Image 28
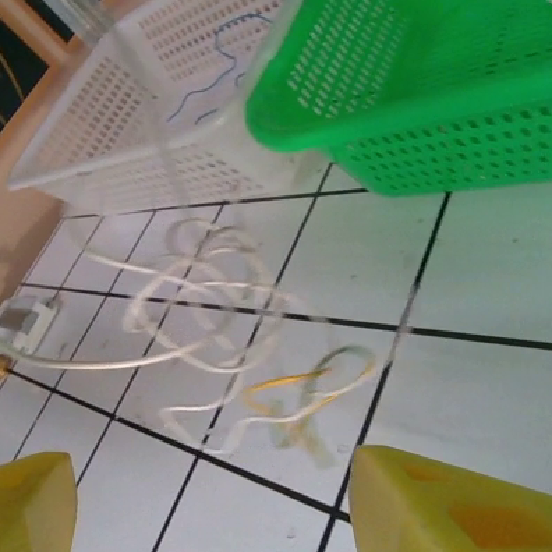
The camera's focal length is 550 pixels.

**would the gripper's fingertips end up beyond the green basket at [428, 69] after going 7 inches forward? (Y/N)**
N

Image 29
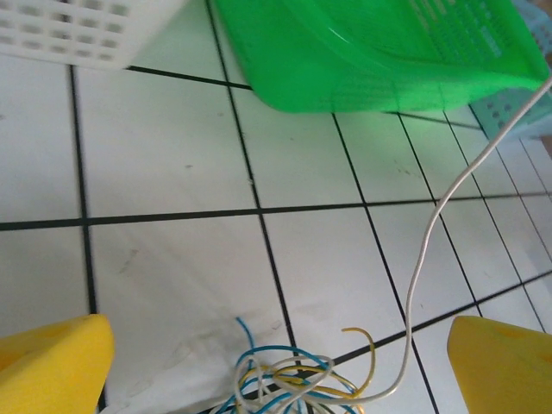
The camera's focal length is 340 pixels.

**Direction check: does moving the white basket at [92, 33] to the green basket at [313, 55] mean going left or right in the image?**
right

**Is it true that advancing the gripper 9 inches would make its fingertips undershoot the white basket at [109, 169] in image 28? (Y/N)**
Y

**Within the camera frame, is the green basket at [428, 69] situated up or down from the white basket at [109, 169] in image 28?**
up

